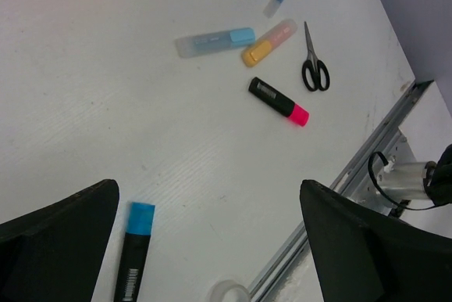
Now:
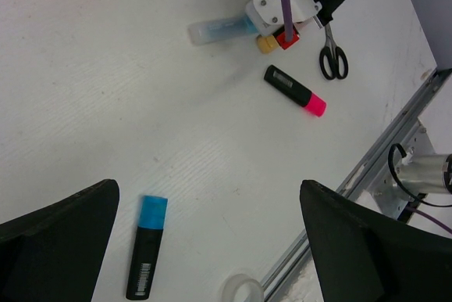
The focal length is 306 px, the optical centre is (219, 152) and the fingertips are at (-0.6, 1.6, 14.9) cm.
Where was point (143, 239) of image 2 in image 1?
[131, 245]
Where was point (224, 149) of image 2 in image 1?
[210, 157]
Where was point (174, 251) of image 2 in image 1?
[161, 257]
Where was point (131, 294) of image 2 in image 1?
[118, 300]
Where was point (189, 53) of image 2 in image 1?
[176, 65]
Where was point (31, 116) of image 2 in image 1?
[22, 125]
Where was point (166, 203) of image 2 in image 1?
[154, 210]
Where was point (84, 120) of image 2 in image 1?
[74, 129]
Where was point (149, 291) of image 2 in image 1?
[136, 297]
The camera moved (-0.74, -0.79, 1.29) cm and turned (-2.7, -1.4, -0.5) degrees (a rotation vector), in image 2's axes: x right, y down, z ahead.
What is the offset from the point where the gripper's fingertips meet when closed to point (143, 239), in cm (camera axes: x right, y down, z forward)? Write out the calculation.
Match in image 1: (131, 245)
Lens distortion: small
With the camera's turn undone = (131, 245) rotated by (2.7, 1.4, 0.5) degrees = (139, 228)
Disparity in y = 228 - 239 = -11 px
Pixels from centre = 228 - 152 = 76 px
Depth = (focal length * move down - pixels from centre * move ahead) / disparity = (306 * (-0.79) - 76 * 1.29) / (-11) = (-241.74 - 98.04) / (-11) = -339.78 / (-11) = 30.9 cm
Right of the camera ≈ -7.8 cm
Down from the camera ≈ 8.9 cm
From the fingertips = (right, down, depth) - fingertips = (-7.8, 8.9, 30.9) - (-0.6, 1.6, 14.9) = (-7.2, 7.3, 16.0) cm
Between the fingers? no
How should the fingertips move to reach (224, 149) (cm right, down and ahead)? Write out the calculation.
Match in image 1: (210, 157)
Lens distortion: small
With the camera's turn undone = (210, 157) rotated by (2.7, 1.4, 0.5) degrees = (217, 143)
Disparity in x = 217 - 224 = -7 px, too small to triangulate
Depth ≈ 37.3 cm
Right of the camera = (x - centre x) * depth / focal length = (224 - 219) * 37.3 / 306 = 0.6 cm
Down from the camera = (y - centre y) * depth / focal length = (149 - 152) * 37.3 / 306 = -0.4 cm
From the fingertips = (right, down, depth) - fingertips = (0.6, -0.4, 37.3) - (-0.6, 1.6, 14.9) = (1.2, -2.0, 22.4) cm
Between the fingers? no
